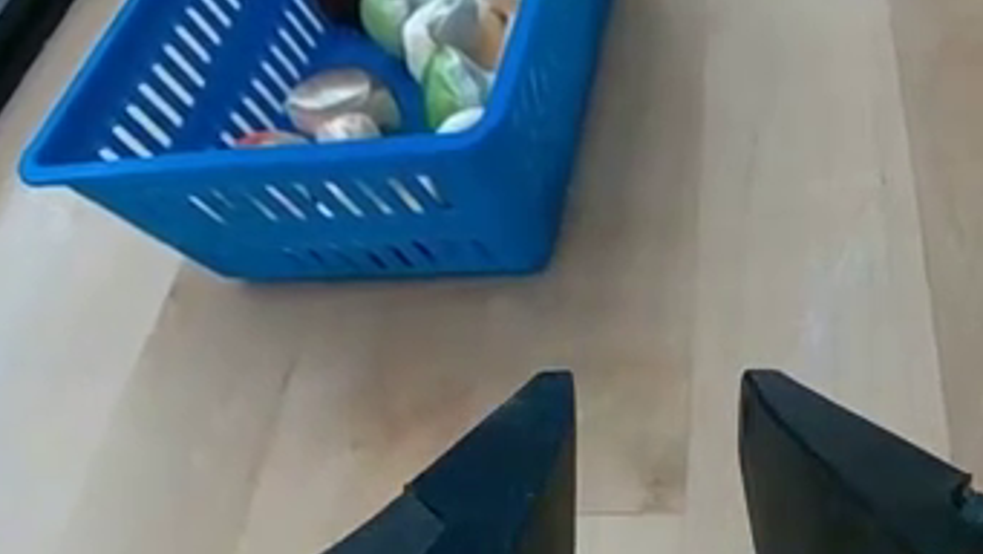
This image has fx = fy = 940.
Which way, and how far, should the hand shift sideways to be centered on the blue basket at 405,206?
left by 46 millimeters
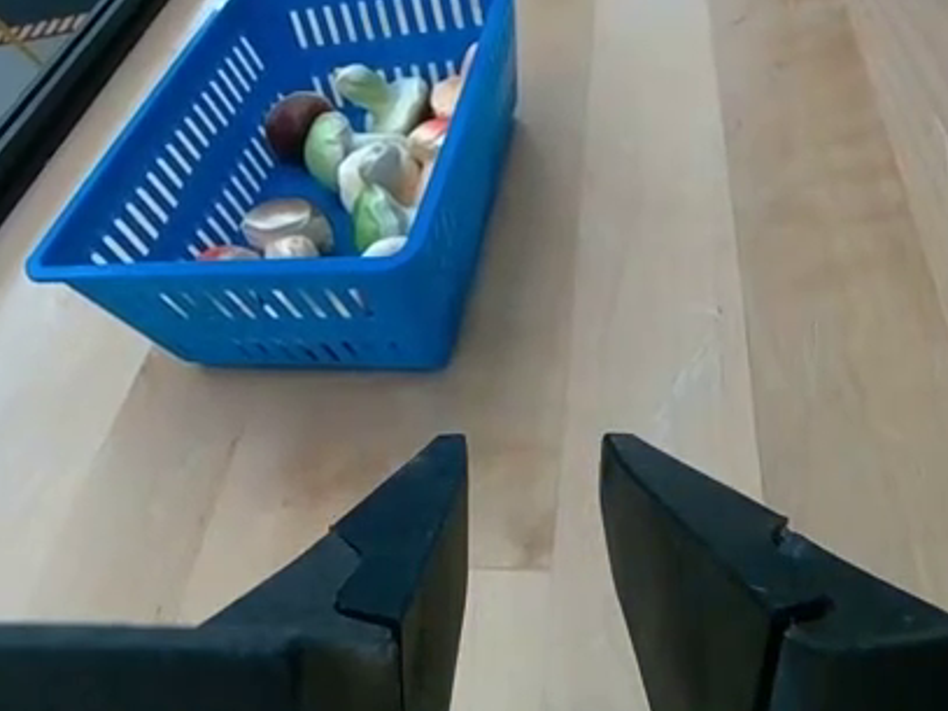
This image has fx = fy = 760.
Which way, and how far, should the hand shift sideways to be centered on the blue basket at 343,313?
left by 43 millimeters
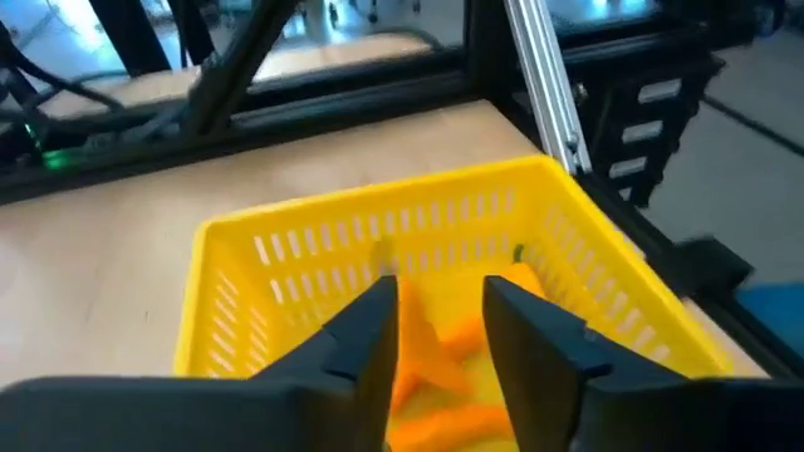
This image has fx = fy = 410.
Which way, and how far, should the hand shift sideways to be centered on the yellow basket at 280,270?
left by 65 millimeters
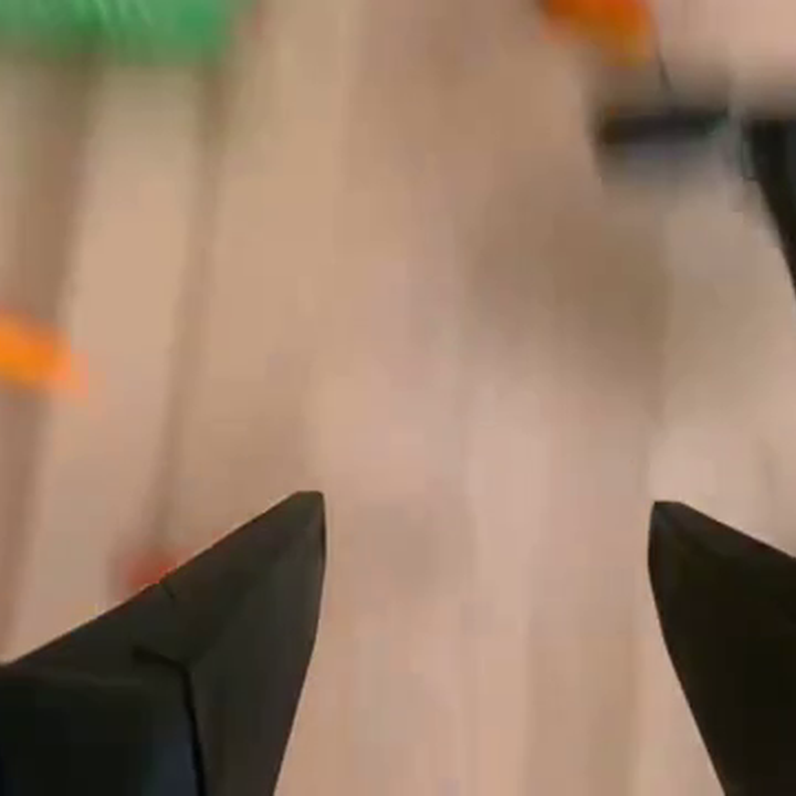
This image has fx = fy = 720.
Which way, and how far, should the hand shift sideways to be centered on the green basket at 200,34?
left by 95 millimeters
